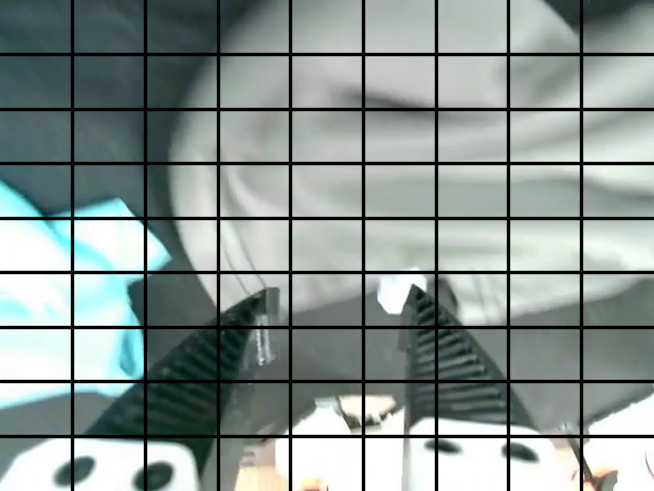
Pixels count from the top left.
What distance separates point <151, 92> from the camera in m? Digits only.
0.131

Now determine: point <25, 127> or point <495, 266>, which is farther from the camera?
point <495, 266>

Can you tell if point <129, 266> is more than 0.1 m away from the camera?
yep

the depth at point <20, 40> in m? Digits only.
0.119

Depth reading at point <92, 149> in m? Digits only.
0.141

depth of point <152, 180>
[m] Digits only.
0.151

